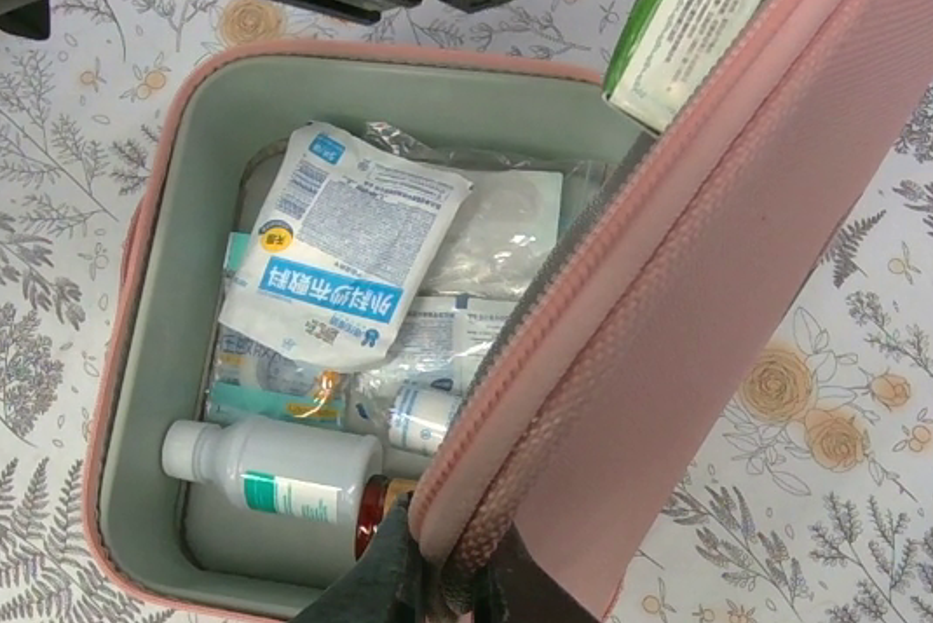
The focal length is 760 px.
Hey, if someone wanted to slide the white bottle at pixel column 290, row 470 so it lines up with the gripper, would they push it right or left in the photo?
right

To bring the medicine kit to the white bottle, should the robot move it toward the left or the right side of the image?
left

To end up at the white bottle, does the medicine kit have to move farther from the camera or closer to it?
farther

